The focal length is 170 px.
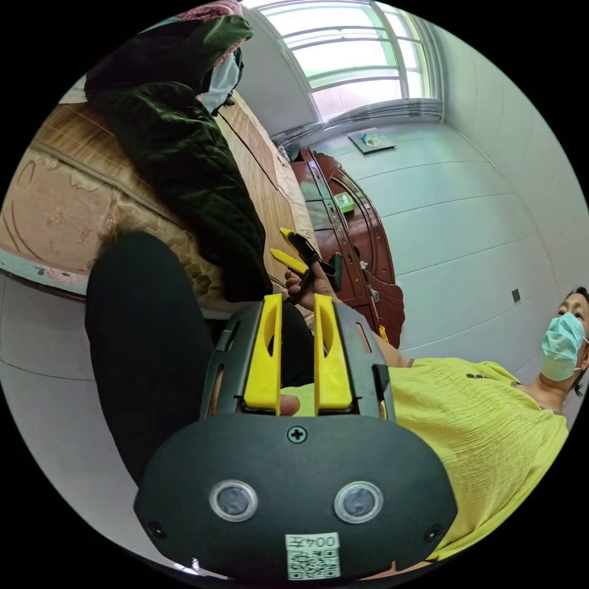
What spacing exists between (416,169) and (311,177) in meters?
1.09

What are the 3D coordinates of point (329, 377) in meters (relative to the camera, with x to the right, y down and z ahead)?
(0.014, 0.033, 0.070)

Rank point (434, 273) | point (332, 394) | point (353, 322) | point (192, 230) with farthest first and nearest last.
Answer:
point (434, 273)
point (192, 230)
point (353, 322)
point (332, 394)

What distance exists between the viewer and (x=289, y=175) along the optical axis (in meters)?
1.26

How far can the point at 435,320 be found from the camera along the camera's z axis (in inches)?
40.20

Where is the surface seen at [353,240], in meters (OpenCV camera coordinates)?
(0.436, -0.457, 1.241)

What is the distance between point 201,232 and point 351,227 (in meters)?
1.26

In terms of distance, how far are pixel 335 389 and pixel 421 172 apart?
208.9 centimetres

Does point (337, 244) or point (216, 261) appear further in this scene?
point (337, 244)

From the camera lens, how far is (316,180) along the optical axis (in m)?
1.36

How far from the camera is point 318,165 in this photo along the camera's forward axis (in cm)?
144.0

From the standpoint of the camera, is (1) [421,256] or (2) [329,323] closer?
(2) [329,323]

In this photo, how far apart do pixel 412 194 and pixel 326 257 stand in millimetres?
1092

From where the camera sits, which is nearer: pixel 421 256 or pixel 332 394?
pixel 332 394

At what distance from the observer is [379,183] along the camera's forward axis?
1322 millimetres

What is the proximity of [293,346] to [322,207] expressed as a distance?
3.886 ft

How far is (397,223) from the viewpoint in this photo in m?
1.22

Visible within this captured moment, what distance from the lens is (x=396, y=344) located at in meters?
1.06

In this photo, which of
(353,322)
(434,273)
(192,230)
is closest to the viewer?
(353,322)

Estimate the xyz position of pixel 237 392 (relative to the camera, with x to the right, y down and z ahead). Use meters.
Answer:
(-0.024, 0.038, 0.063)

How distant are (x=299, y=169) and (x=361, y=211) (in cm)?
75.8

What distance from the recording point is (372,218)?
49.49 inches

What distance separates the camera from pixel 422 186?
1.14 metres
